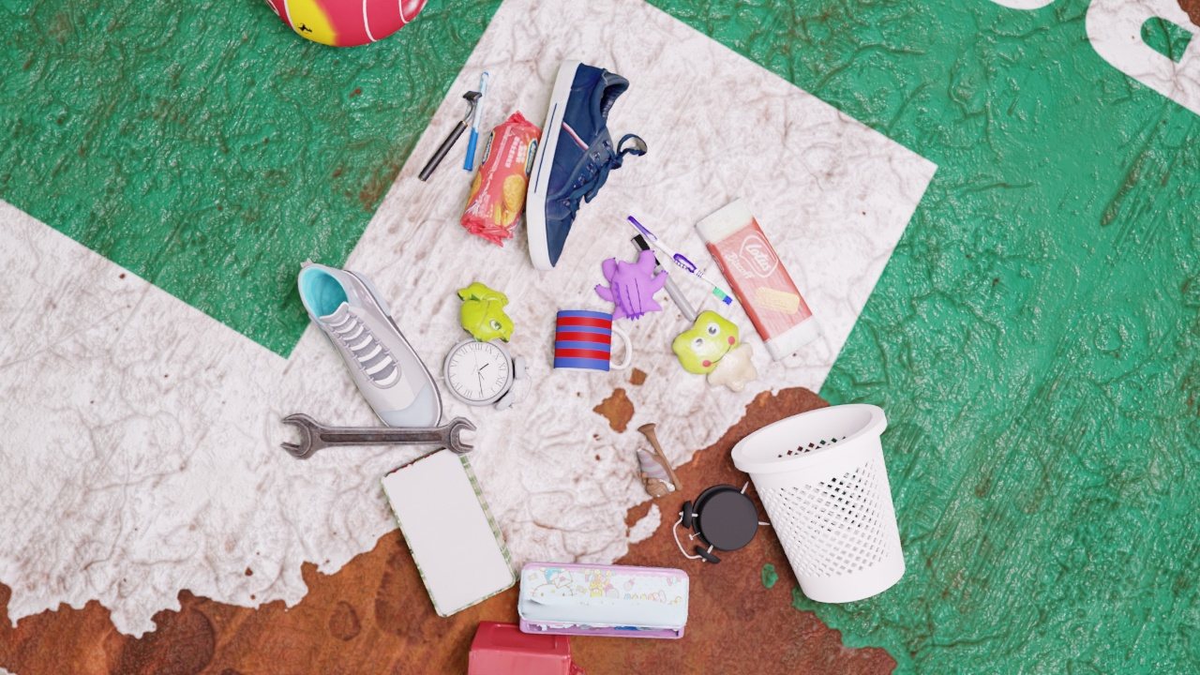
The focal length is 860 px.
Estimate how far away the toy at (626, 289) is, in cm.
116.1
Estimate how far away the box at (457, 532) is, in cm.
112.9
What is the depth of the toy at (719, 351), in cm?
116.7
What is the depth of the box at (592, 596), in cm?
110.5
